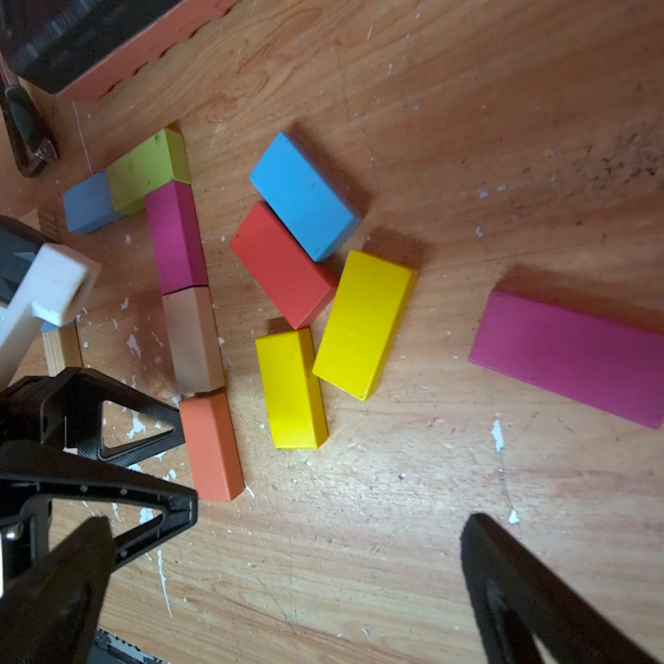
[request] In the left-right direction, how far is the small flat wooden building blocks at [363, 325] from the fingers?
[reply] 1.3 in right
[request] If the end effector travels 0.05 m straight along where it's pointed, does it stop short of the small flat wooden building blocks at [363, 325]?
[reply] yes
